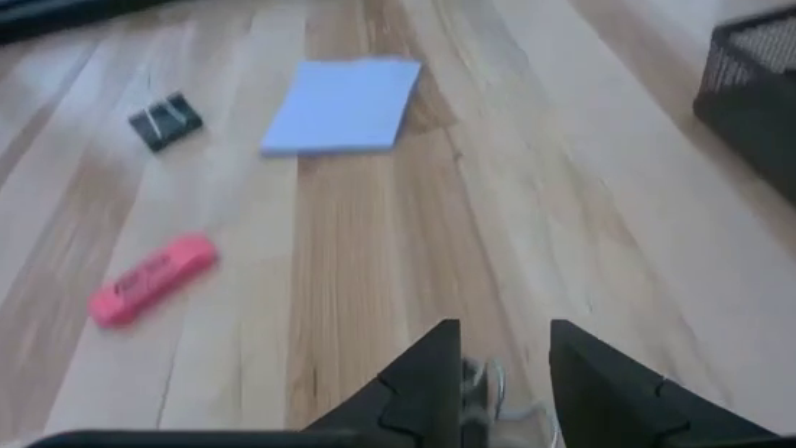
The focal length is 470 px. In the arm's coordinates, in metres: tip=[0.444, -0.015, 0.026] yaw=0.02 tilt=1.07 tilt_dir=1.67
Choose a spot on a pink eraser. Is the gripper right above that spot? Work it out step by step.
Pink eraser: at (150, 276)
Spot straight below the gripper: (515, 404)
Error right in the image ≈ -0.144 m
Error up in the image ≈ 0.060 m
Image right, in the arm's axes = (cos(yaw), sin(yaw)) = (cos(0.02), sin(0.02)) = (1.000, 0.020)
Image up, in the arm's axes = (-sin(yaw), cos(yaw)) = (-0.020, 1.000)
Move = error right × image right + error up × image up = -0.144 × (1.000, 0.020) + 0.060 × (-0.020, 1.000) = (-0.145, 0.057) m
Target = tip + move = (0.444, -0.015) + (-0.145, 0.057) = (0.299, 0.042) m
Length of the move = √((-0.145)² + 0.057²) = 0.156 m
Lined up (within 0.02 m)? 0.156 ≥ 0.02, so no
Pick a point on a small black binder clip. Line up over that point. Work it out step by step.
Small black binder clip: at (481, 412)
Spot straight below the gripper: (515, 404)
Error right in the image ≈ -0.010 m
Error up in the image ≈ -0.004 m
Image right, in the arm's axes = (cos(yaw), sin(yaw)) = (cos(0.02), sin(0.02)) = (1.000, 0.020)
Image up, in the arm's axes = (-sin(yaw), cos(yaw)) = (-0.020, 1.000)
Move = error right × image right + error up × image up = -0.010 × (1.000, 0.020) + (-0.004) × (-0.020, 1.000) = (-0.010, -0.004) m
Target = tip + move = (0.444, -0.015) + (-0.010, -0.004) = (0.434, -0.019) m
Length of the move = √((-0.010)² + (-0.004)²) = 0.011 m
Lined up already (within 0.02 m)? 0.011 < 0.02, so yes
